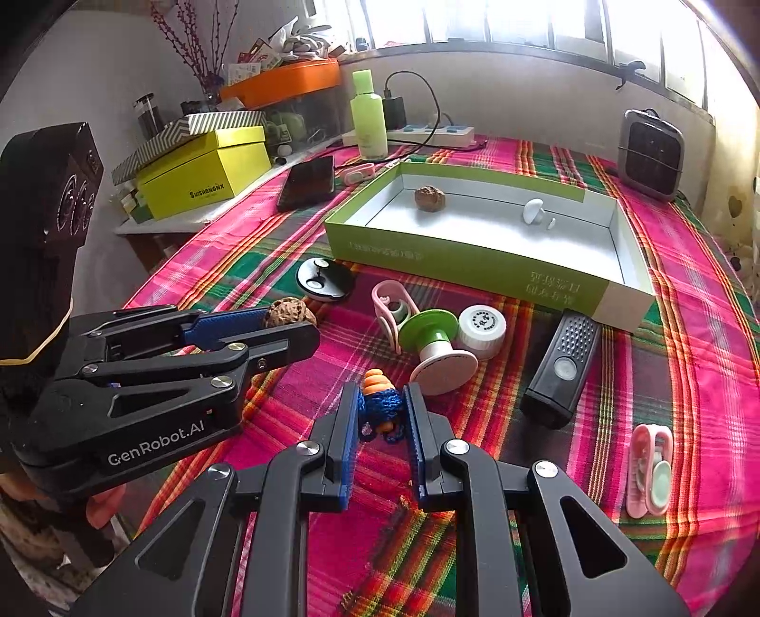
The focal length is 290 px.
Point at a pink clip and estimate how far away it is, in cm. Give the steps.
Position in the image: (386, 292)
Edge pixels: (380, 323), (416, 305)
Span in the image = sqrt((416 - 380)**2 + (323 - 305)**2) = 40 px
Physical span ~ 2.4 cm
Depth = focal length * physical span / span in the image = 290 * 2.4 / 40 = 17.4 cm
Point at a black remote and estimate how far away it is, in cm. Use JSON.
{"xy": [550, 399], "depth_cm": 11.2}
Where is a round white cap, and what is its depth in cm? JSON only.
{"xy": [481, 324], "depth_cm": 15.0}
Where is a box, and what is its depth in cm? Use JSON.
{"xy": [214, 165], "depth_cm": 38.9}
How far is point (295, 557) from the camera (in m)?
0.044
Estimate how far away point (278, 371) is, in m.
0.172
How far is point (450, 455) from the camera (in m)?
0.074
